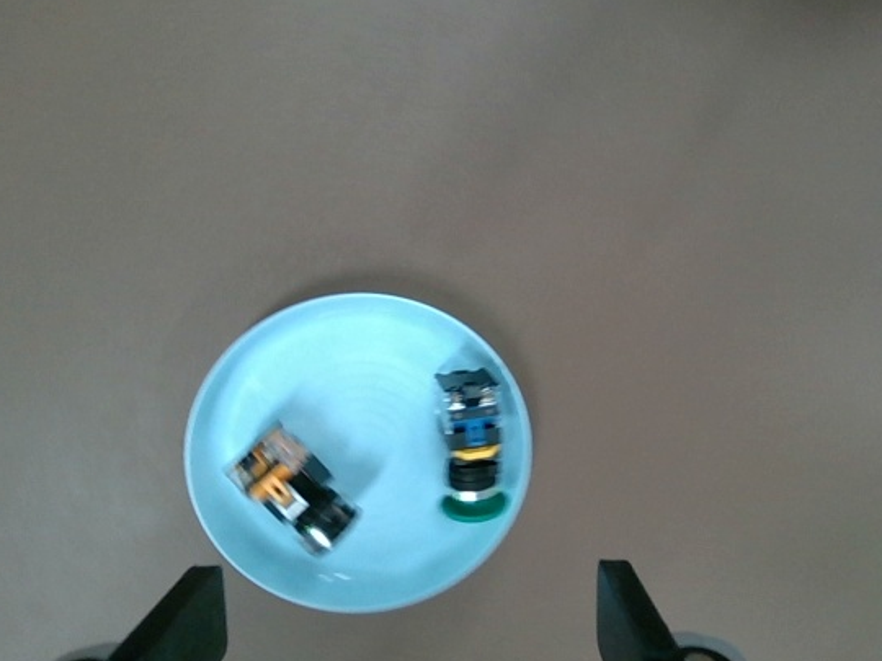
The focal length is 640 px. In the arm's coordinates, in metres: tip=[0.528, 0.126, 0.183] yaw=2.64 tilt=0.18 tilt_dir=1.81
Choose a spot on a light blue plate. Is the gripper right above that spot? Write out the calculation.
Light blue plate: pixel (338, 368)
Going straight down, the gripper lands at: (392, 374)
Error right in the picture: about -0.029 m
Error up in the picture: about 0.006 m
Picture right, in the arm's axes = (cos(yaw), sin(yaw)) = (cos(2.64), sin(2.64)) = (-0.877, 0.481)
Picture up, in the arm's axes = (-sin(yaw), cos(yaw)) = (-0.481, -0.877)
Move = error right * picture right + error up * picture up = -0.029 * (-0.877, 0.481) + 0.006 * (-0.481, -0.877) = (0.023, -0.019) m
Goal = tip + move = (0.528, 0.126) + (0.023, -0.019) = (0.551, 0.107) m
Distance to move = sqrt(0.023^2 + (-0.019)^2) = 0.030 m
Lined up (within 0.02 m)? 0.030 >= 0.02, so no
